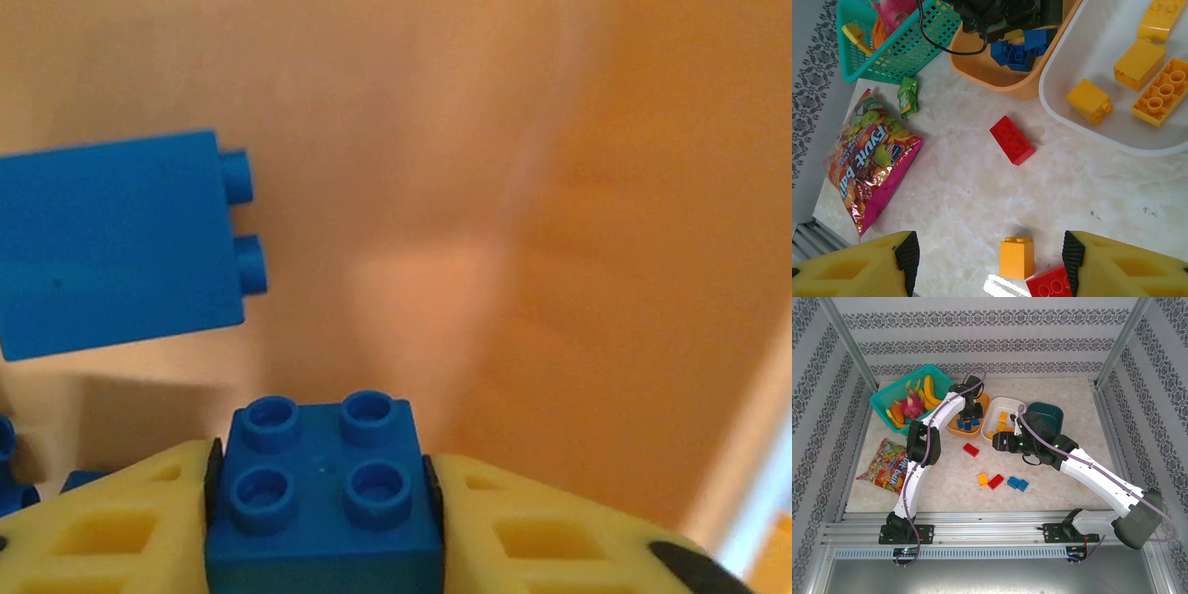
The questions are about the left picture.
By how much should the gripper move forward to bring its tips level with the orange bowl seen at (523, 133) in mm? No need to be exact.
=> 61 millimeters
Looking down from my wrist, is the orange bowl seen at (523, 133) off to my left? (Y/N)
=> N
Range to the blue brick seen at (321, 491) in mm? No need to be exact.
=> 83 millimeters
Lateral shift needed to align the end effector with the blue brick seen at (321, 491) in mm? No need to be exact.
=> Left 1 millimeter
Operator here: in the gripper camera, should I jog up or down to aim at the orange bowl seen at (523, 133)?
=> Up
